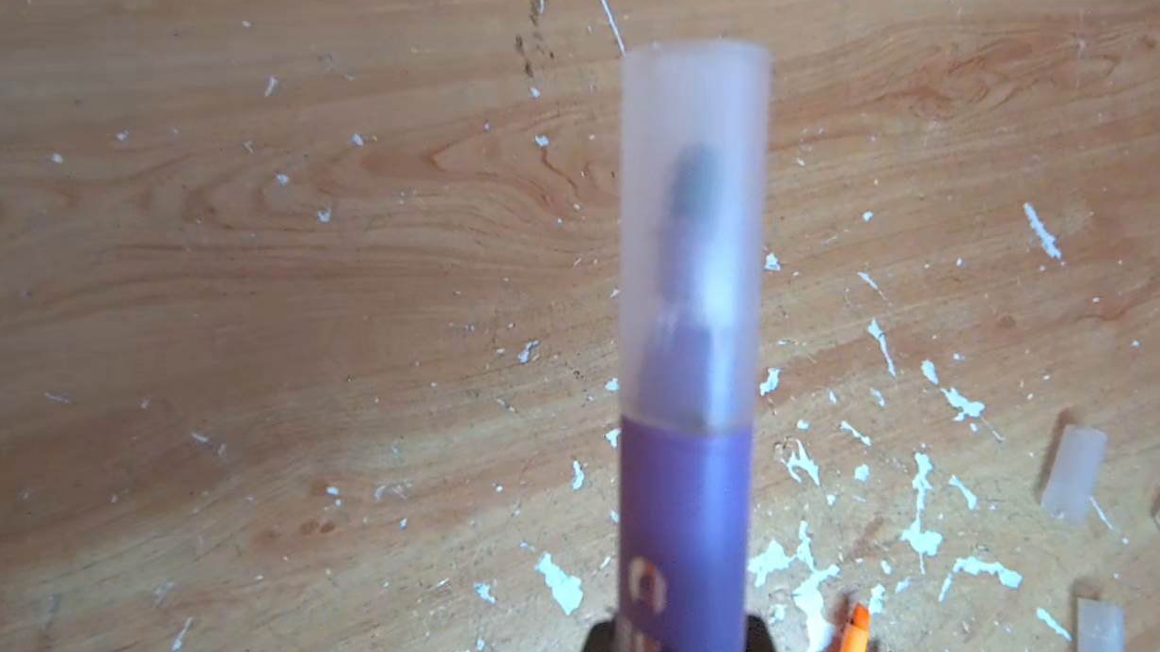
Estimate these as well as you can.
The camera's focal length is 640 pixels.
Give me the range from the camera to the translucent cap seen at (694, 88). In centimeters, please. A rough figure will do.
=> 6 cm.
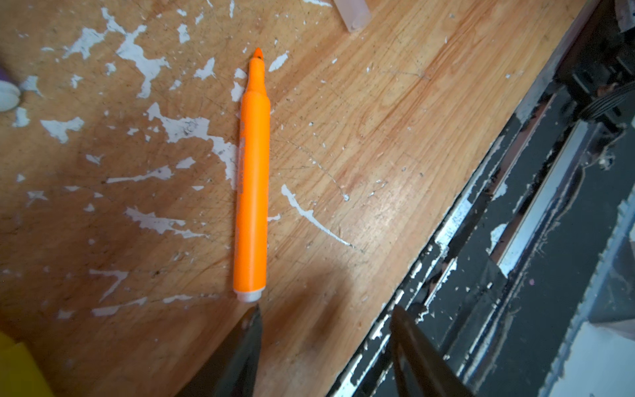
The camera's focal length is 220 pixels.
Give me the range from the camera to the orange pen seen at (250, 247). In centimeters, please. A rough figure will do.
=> 11 cm.
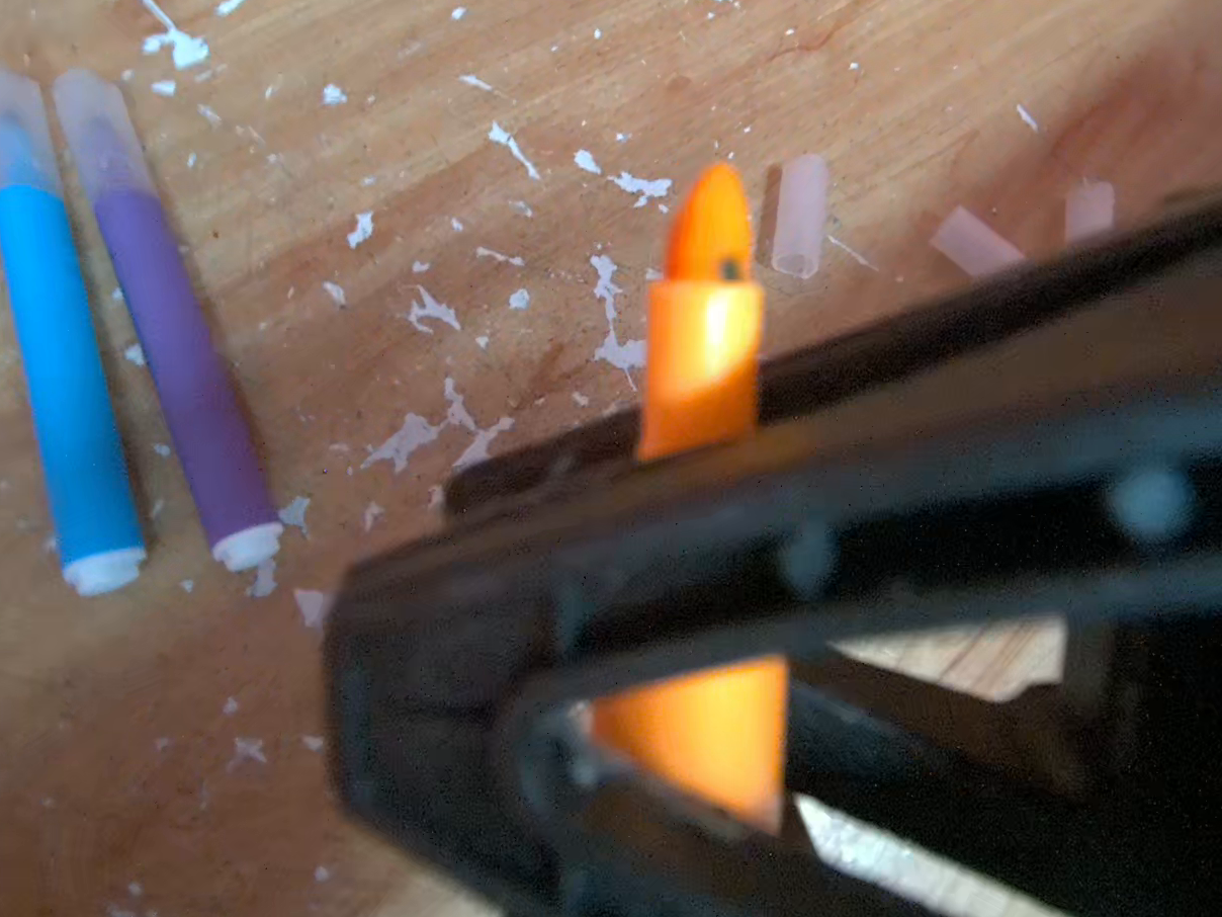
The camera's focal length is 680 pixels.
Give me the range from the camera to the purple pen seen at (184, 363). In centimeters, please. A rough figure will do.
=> 17 cm.
